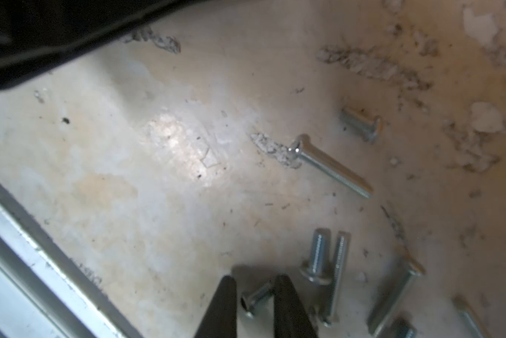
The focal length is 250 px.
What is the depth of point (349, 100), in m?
0.09
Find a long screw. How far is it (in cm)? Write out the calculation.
Location: (327, 314)
Edges: (327, 326), (341, 231)
Apparent size = sqrt((341 - 327)^2 + (326 - 231)^2) = 96 px
Actual size ≈ 3.7 cm
Distance from the camera = focal length * actual size / apparent size = 250 * 3.7 / 96 = 9.6 cm
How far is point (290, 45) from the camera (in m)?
0.08
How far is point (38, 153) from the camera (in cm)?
9.4
